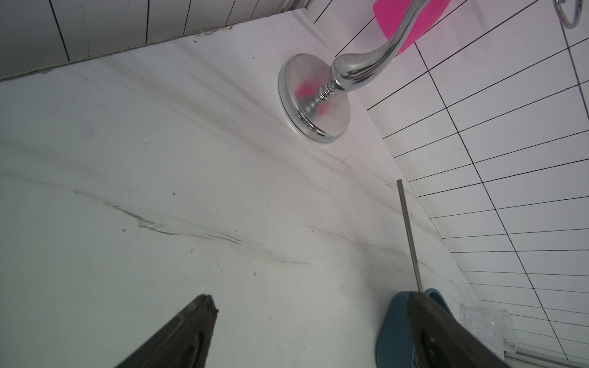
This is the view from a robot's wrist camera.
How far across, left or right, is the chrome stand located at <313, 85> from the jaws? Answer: 2.0 centimetres to the right
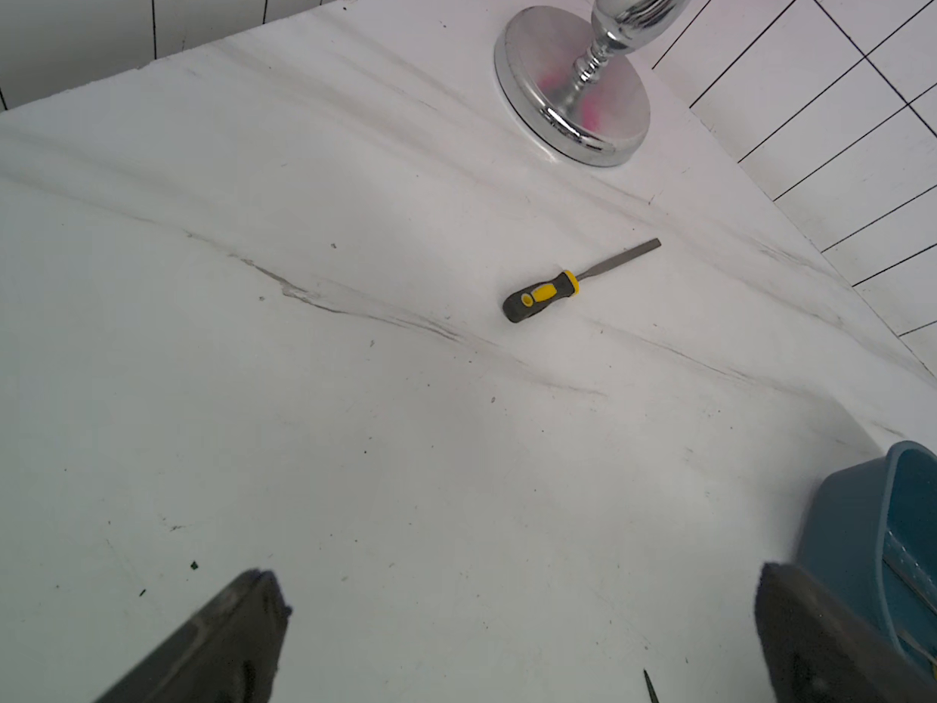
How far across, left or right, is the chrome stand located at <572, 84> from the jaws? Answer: 6.1 centimetres to the right
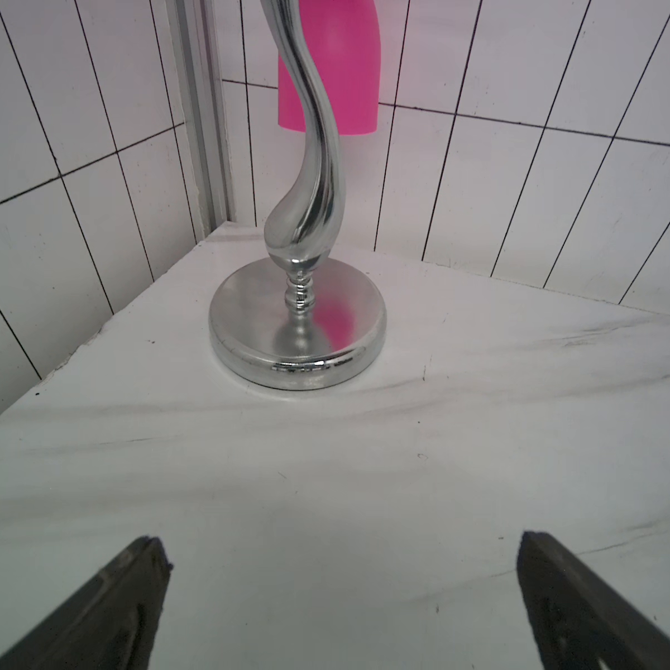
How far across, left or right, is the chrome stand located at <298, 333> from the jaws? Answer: 2.0 centimetres to the left
